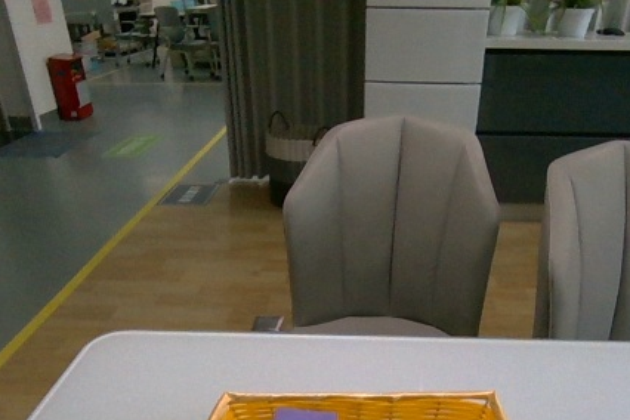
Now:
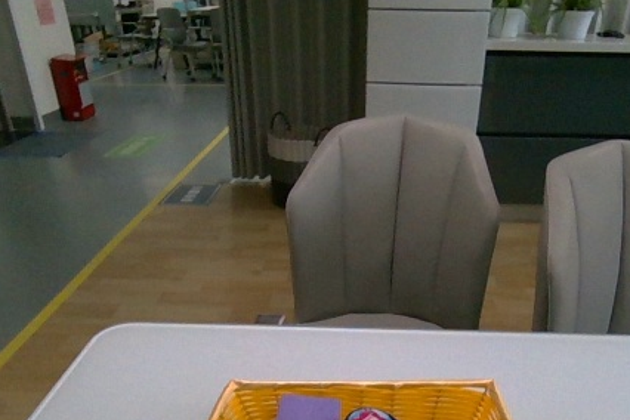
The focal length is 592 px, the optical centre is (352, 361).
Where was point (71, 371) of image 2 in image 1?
[63, 382]
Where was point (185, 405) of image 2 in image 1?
[179, 417]
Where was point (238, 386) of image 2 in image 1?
[232, 399]
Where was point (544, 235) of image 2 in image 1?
[545, 238]
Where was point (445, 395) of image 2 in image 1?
[445, 407]
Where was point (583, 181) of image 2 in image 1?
[584, 182]
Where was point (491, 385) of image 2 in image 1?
[492, 396]
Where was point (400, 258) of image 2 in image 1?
[398, 260]
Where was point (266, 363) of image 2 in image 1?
[262, 372]
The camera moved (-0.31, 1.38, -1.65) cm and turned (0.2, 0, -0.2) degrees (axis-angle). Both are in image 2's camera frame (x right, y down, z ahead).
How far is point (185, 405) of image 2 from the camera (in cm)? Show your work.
Match in image 1: (179, 417)
Lens distortion: small
Without the rotation = (179, 417) rotated by (-0.2, 0, 0.2) degrees = (179, 418)
Disparity in y = 418 − 405 = 13 px
Pixels from centre = 418 − 361 = 57 px
Depth = (focal length × move down − pixels from centre × move ahead) ÷ disparity = (592 × 1.38 − 57 × (-1.65)) ÷ 13 = (816.96 − (-94.05)) ÷ 13 = 911.01 ÷ 13 = 70.1 cm
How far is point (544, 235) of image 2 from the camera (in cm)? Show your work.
Match in image 1: (545, 238)
Lens distortion: small
Without the rotation = (545, 238) rotated by (-0.2, 0, 0.2) degrees = (545, 241)
Disparity in y = 241 − 235 = 6 px, too small to triangulate
Estimated depth ≈ 110.0 cm
